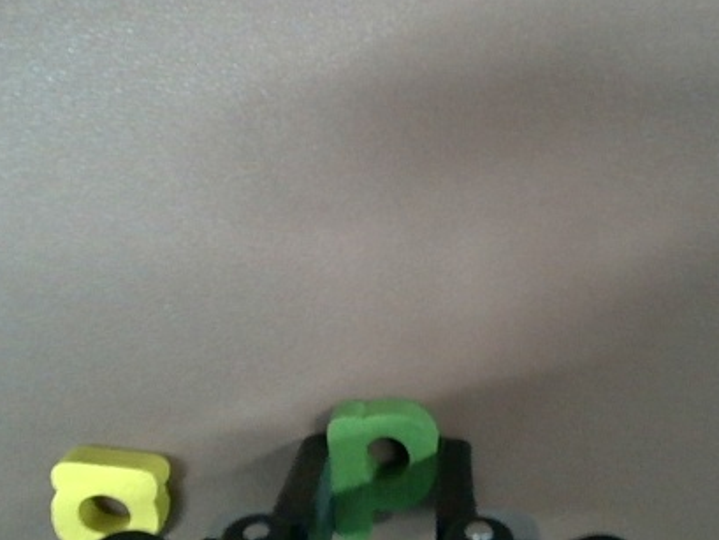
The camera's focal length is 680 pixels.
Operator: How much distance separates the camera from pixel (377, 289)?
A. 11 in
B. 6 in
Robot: B.
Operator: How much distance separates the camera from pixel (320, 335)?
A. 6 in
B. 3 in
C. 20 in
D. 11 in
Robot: A.
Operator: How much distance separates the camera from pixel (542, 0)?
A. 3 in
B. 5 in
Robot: B.
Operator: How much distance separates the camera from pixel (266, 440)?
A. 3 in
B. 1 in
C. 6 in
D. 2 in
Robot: C.
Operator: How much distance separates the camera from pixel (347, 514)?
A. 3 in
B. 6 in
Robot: B.
